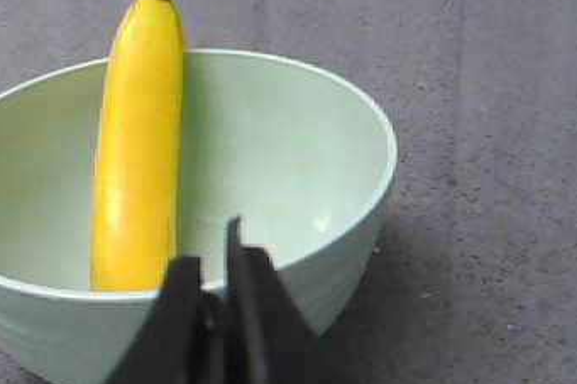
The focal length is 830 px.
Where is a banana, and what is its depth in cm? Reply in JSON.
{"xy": [136, 176], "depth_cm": 38.0}
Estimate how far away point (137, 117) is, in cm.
39.2
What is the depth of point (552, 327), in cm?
37.4
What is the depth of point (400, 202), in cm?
47.0
